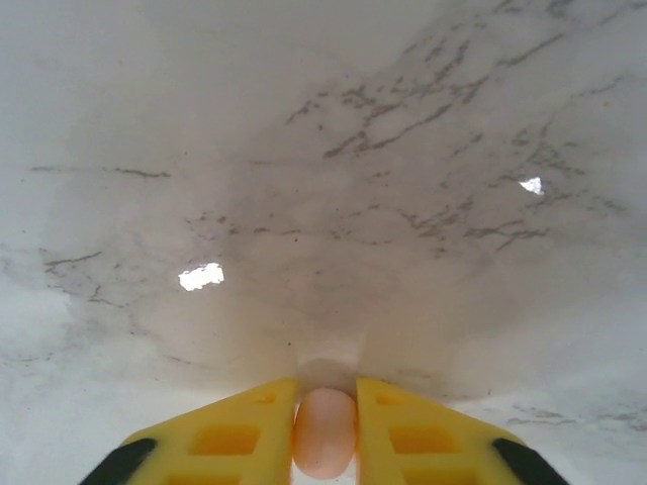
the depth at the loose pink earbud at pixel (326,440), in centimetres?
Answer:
Maybe 8.4 centimetres.
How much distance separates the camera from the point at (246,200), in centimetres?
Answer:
It's 7.0 centimetres away.
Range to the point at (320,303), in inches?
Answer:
Close to 3.2 inches.
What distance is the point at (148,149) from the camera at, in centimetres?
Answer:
About 6.7 centimetres from the camera.
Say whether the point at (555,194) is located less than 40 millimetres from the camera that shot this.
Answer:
nope
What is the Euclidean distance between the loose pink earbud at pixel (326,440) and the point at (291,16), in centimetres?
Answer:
Roughly 7.9 centimetres.
